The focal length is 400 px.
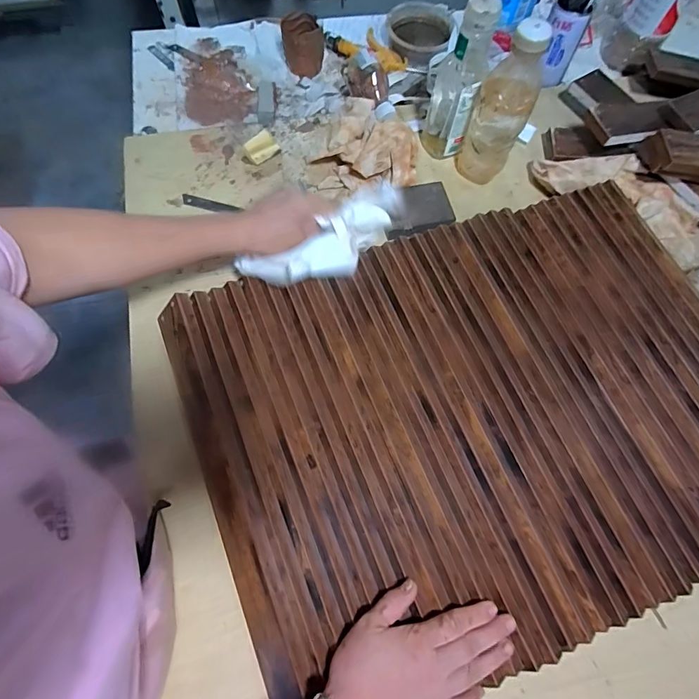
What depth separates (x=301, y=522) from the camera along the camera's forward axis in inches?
16.02

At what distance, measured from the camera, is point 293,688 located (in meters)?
0.366

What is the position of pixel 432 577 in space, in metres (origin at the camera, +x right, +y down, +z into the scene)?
(0.081, 0.219, 0.392)

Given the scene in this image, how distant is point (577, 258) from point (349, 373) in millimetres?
337

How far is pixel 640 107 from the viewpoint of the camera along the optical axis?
1.913ft

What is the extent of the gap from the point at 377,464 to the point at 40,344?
0.320 m

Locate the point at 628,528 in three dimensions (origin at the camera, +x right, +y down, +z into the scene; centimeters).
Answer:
(28.7, 18.3, 41.5)

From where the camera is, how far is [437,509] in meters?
0.417

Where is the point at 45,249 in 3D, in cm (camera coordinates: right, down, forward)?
(-24.4, -8.1, 31.9)

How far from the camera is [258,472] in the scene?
422 mm

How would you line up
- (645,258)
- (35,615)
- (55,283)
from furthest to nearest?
(645,258)
(55,283)
(35,615)

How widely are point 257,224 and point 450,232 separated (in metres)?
0.248

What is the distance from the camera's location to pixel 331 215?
0.480 metres

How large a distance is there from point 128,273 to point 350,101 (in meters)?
0.441

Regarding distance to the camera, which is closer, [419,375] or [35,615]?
[35,615]

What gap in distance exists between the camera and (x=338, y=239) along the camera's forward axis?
0.475 m

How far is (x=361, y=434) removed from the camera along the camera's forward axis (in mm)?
433

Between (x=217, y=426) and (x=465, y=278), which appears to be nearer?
(x=217, y=426)

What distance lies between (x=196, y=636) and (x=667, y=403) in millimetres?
574

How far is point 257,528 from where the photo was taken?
40.4 cm

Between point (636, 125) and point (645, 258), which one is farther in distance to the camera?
point (636, 125)

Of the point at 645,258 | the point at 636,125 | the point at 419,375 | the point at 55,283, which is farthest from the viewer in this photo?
the point at 636,125

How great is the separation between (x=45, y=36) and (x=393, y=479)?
282.5 cm
